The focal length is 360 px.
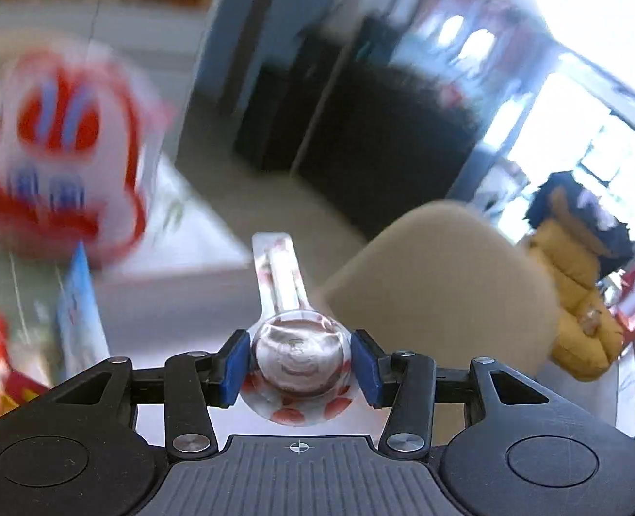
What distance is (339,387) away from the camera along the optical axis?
5.08 inches

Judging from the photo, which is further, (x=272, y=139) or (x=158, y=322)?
(x=272, y=139)

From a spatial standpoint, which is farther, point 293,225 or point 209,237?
point 293,225

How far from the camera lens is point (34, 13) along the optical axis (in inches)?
25.58

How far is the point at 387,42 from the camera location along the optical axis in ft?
6.31

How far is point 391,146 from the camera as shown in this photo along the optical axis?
77.41 inches

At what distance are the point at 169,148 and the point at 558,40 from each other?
3.96m

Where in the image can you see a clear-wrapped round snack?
(299, 361)

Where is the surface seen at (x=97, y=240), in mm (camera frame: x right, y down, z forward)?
(-215, -17, 308)

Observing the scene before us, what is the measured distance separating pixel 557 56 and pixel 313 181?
299.7 centimetres

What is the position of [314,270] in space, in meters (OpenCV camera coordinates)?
(-0.015, 0.063, 1.841)

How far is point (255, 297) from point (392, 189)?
179.6 cm

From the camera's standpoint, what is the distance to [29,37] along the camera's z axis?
69.1 centimetres

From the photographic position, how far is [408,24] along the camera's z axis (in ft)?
7.06

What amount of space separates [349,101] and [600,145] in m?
3.17

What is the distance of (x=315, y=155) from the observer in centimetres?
240.1

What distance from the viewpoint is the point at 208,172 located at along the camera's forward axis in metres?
2.12

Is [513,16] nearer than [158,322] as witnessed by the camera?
No
